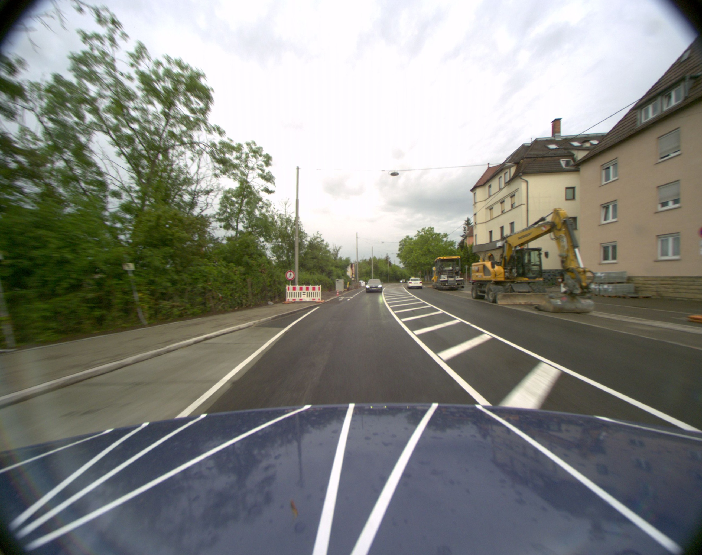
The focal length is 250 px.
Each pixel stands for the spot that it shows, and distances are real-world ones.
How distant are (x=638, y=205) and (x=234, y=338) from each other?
76.0ft

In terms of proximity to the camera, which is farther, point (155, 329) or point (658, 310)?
point (658, 310)

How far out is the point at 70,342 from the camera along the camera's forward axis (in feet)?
20.4

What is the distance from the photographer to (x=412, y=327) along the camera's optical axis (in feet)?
28.2

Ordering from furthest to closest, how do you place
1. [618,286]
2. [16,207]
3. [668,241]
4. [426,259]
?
[426,259] → [618,286] → [668,241] → [16,207]

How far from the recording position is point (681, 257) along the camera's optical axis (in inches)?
508

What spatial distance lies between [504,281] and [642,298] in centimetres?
804

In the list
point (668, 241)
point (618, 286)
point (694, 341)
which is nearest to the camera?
point (694, 341)

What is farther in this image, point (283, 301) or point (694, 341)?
point (283, 301)

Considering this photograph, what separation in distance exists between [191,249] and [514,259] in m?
16.4

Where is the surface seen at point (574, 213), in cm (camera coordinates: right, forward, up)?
(2364, 2619, 702)

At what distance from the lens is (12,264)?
18.2 ft

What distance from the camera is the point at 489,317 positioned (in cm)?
1044

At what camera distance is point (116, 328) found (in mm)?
6864

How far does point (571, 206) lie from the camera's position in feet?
86.1

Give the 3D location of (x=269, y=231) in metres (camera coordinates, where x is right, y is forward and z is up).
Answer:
(-5.86, 17.49, 3.46)

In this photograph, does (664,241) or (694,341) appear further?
(664,241)

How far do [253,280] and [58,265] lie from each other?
7.42m

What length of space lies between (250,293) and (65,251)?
6.71 metres

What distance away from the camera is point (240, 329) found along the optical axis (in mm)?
7999

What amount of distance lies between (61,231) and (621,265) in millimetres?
26696

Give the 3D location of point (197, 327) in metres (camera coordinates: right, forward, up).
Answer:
(-5.11, 8.15, -1.56)

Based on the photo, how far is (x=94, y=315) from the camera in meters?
6.71
